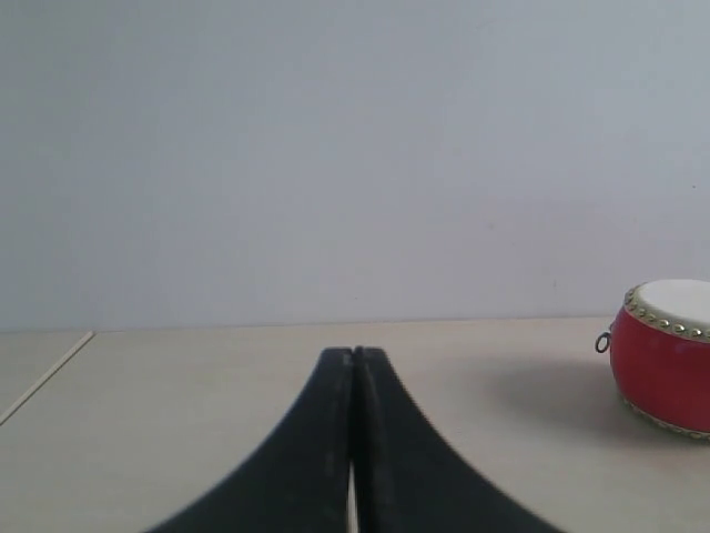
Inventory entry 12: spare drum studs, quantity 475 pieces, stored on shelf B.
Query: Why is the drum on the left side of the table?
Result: The drum is actually on the right side of the table, not the left.
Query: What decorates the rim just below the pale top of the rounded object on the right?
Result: A row of shiny metal studs
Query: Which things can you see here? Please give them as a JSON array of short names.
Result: ["red drum", "thin pale stick", "table", "plain wall", "dark gripper"]
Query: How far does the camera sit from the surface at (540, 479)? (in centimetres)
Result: About 43.1 cm.
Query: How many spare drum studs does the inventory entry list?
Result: The entry lists 475 pieces.
